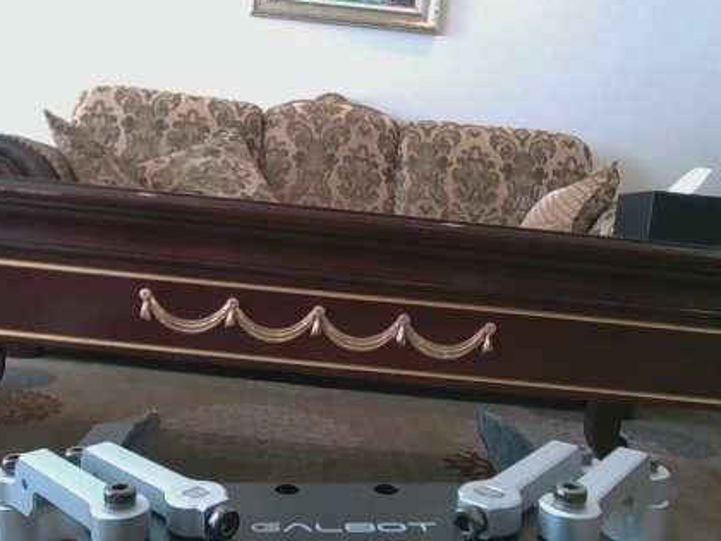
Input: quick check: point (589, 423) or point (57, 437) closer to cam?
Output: point (57, 437)
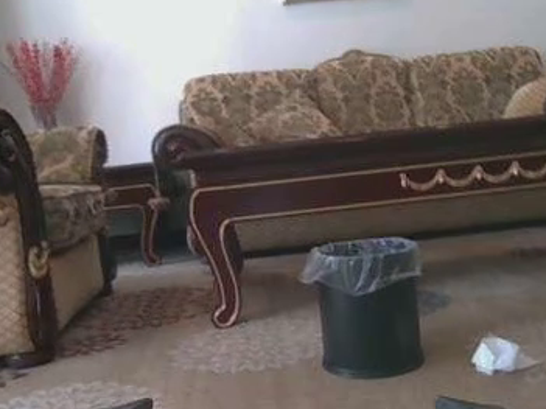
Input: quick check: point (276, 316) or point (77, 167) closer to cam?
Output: point (276, 316)
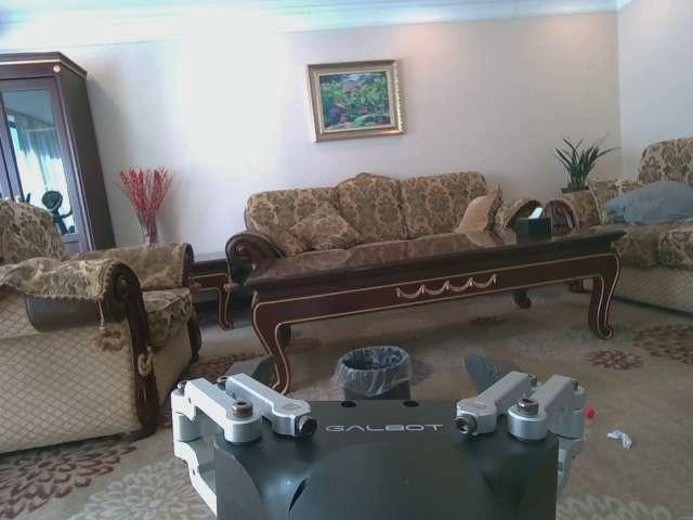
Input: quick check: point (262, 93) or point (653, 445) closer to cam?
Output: point (653, 445)
